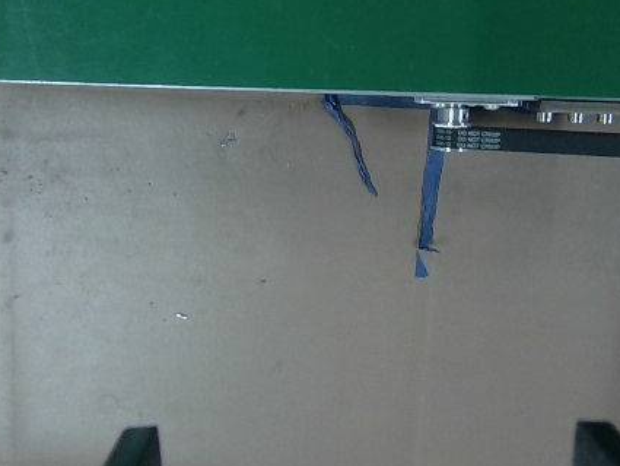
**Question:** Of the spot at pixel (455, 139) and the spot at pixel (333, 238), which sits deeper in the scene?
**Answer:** the spot at pixel (333, 238)

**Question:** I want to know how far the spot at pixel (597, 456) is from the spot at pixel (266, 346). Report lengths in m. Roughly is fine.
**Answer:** approx. 0.29 metres

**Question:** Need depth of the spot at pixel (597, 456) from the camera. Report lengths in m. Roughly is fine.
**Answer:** approx. 0.13 metres

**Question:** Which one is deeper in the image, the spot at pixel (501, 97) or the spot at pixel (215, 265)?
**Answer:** the spot at pixel (215, 265)

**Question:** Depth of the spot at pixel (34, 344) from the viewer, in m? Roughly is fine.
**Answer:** approx. 0.41 metres

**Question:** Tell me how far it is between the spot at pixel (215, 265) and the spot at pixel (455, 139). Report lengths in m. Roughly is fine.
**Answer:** approx. 0.16 metres

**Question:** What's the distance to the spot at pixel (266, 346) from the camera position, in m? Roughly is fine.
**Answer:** approx. 0.41 metres

